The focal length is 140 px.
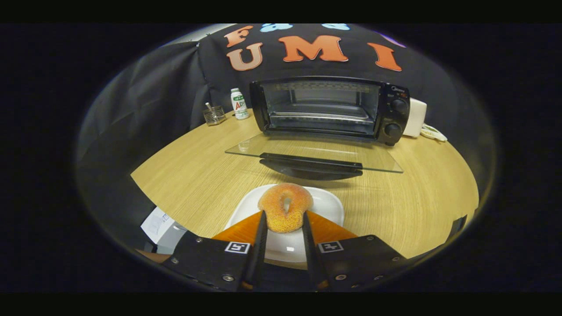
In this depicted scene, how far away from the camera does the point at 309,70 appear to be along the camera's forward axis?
0.611 m

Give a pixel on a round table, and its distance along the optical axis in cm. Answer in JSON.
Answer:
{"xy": [197, 175], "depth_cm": 29.4}

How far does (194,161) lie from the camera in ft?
1.165

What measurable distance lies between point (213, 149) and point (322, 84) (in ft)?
1.195

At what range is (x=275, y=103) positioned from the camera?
360mm

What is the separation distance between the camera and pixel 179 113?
0.794 m

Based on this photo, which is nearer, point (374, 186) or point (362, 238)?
point (362, 238)

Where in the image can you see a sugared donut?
(284, 210)

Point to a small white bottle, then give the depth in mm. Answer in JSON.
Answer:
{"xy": [239, 103], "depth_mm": 620}

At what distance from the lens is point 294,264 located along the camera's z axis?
0.120m

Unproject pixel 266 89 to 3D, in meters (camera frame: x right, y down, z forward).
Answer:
(-0.045, -0.206, 0.304)

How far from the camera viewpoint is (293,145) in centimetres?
33.8

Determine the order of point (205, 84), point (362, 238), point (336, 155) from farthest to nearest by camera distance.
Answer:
point (205, 84) → point (336, 155) → point (362, 238)

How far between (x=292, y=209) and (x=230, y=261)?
0.301ft

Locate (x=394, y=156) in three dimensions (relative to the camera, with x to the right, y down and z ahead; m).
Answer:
(0.240, -0.020, 0.248)

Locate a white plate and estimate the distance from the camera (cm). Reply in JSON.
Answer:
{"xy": [325, 204], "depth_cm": 18.2}

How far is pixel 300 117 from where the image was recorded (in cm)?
32.3

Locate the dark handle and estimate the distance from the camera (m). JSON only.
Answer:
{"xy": [311, 161], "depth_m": 0.179}

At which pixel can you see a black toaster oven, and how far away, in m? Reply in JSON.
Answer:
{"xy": [329, 109], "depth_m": 0.362}

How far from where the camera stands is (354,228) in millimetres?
148

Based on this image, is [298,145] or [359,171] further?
[298,145]

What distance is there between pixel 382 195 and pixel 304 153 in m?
0.184

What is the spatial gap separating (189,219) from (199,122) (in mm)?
1022
